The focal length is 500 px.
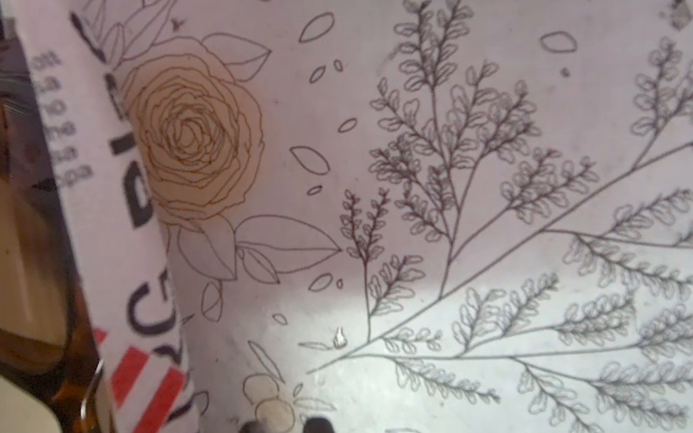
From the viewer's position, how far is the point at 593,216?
118 mm

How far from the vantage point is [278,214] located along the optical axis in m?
0.12

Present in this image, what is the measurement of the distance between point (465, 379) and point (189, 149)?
0.09m

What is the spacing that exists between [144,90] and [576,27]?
9.5 centimetres

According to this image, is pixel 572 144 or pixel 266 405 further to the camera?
pixel 266 405

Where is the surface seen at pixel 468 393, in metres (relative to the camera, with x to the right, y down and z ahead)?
(0.029, 0.040, 0.132)

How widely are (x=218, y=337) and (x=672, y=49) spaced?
119 mm

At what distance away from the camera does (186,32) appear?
0.11 metres

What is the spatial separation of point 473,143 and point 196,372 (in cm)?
8.9

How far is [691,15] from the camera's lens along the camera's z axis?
0.11 meters

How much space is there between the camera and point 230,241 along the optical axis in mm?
122

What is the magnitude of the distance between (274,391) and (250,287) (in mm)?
29

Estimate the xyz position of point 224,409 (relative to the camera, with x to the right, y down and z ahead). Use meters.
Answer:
(-0.034, 0.049, 0.137)

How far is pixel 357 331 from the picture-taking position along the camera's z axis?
0.13m

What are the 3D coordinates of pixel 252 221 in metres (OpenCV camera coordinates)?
(-0.024, 0.001, 0.121)

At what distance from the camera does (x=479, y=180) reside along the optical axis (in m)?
0.12

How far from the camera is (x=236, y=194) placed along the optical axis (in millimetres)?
118

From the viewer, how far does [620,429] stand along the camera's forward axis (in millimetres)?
133

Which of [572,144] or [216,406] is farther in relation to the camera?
[216,406]

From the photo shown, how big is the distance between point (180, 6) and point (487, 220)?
0.08 metres

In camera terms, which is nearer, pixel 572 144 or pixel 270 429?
pixel 572 144
